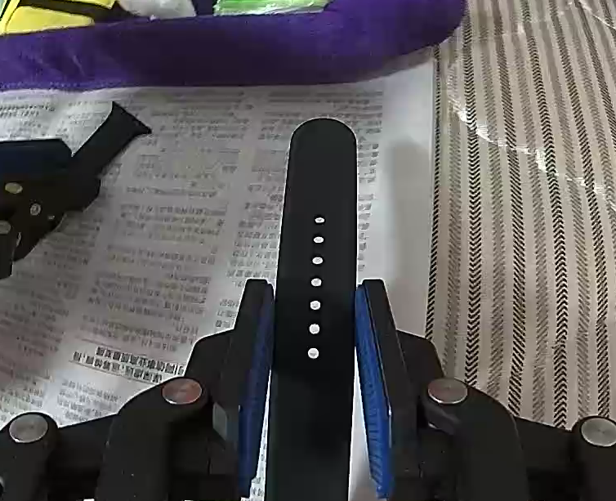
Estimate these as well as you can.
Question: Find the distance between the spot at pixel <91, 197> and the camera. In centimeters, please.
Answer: ~20.8 cm

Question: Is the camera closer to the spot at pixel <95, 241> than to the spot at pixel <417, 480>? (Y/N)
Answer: N

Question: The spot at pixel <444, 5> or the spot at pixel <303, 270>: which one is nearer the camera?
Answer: the spot at pixel <303, 270>

